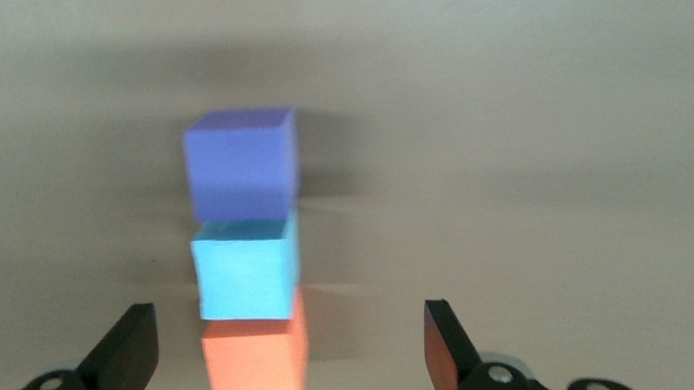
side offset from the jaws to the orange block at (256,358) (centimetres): left: 3.2
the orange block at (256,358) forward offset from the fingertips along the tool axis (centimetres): 13.4
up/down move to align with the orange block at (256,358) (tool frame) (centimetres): down: 10.3
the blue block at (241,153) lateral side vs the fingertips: left
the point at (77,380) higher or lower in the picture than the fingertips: lower
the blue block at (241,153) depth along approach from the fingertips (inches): 4.1
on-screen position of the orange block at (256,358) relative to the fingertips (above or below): below
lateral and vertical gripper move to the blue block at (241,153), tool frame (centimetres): left: 3.4 / up: 4.3
